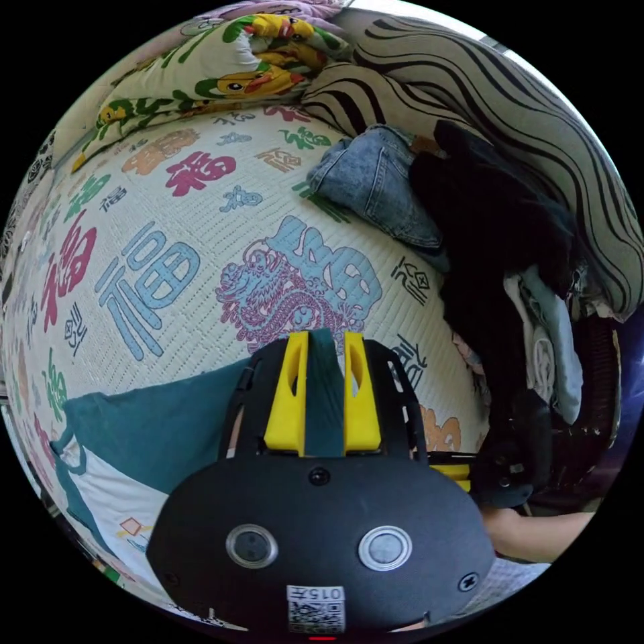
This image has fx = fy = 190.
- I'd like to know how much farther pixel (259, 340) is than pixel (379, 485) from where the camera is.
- Around 3.6 in deeper.
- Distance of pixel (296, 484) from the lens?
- About 1.7 in.
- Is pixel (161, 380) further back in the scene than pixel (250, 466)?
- yes
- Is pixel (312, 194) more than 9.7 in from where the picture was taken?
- no
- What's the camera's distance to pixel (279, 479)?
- I'd estimate 1.7 in.
